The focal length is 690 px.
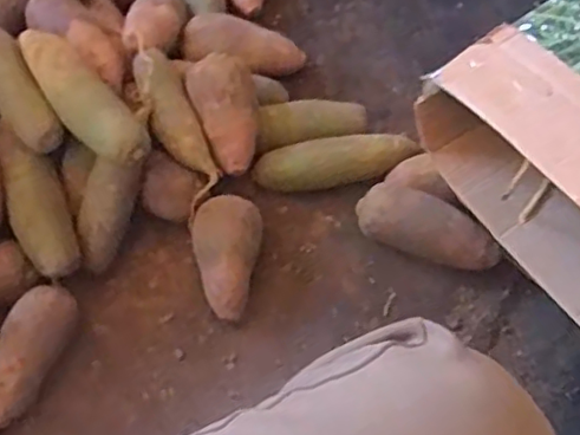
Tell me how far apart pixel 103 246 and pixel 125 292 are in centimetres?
6.8

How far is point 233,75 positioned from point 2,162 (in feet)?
0.868

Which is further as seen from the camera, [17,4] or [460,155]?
[17,4]

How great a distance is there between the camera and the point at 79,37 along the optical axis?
83.0cm

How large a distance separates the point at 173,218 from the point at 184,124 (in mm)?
110

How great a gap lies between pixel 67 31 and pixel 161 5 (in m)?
0.130

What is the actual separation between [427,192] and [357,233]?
9.5cm

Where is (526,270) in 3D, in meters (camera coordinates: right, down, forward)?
(0.235, 0.052, 0.681)

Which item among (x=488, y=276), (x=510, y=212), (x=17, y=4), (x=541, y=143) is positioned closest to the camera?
(x=541, y=143)

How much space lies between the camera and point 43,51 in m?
0.760

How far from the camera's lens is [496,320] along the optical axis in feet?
2.507

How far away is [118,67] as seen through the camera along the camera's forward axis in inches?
34.24

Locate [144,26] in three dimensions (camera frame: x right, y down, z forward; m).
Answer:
(-0.177, -0.233, 0.856)

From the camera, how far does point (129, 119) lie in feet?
2.359

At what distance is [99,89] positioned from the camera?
72.2 centimetres

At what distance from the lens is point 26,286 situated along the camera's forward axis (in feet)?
2.523

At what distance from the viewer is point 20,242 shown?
73.9cm

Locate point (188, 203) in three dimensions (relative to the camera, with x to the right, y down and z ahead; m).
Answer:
(-0.116, -0.016, 0.798)

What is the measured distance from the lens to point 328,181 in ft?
2.736

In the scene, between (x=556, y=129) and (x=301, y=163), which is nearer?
(x=556, y=129)

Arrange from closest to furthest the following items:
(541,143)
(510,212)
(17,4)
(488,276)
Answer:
1. (541,143)
2. (510,212)
3. (488,276)
4. (17,4)

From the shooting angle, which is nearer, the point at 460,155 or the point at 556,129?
the point at 556,129

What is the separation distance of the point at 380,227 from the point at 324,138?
135mm
